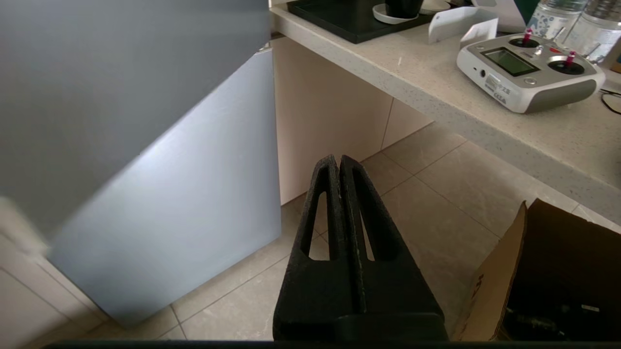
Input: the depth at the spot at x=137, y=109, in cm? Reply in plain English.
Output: From where the picture was taken, the spot at x=137, y=109 is about 62.3 cm away.
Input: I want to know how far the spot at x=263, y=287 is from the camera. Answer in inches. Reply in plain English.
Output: The range from the camera to the spot at x=263, y=287 is 45.0 in.
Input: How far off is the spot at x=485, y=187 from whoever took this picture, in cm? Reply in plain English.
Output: From where the picture was taken, the spot at x=485, y=187 is about 148.4 cm away.
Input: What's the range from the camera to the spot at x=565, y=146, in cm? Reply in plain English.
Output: In this image, the depth of the spot at x=565, y=146 is roughly 42.2 cm.
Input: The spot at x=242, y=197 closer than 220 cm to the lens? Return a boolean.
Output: True
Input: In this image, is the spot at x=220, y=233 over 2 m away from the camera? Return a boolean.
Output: False
